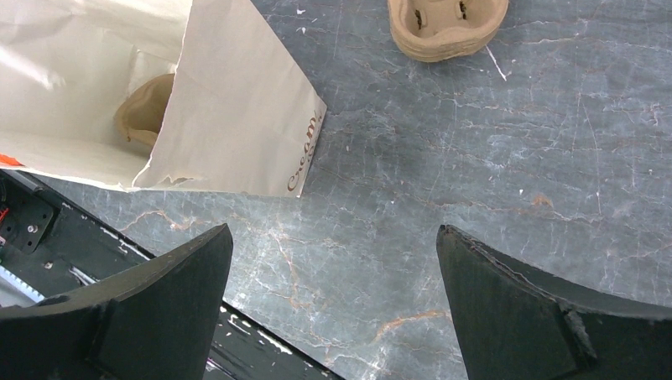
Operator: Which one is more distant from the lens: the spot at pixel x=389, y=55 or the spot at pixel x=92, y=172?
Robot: I think the spot at pixel x=389, y=55.
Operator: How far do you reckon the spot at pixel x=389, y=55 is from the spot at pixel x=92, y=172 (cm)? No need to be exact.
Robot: Approximately 33 centimetres.
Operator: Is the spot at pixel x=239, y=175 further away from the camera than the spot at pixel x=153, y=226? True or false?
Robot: False
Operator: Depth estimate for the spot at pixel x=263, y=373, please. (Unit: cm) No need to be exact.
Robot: It's 40 centimetres away.
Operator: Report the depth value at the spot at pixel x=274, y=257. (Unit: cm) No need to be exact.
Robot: Depth: 42 centimetres.
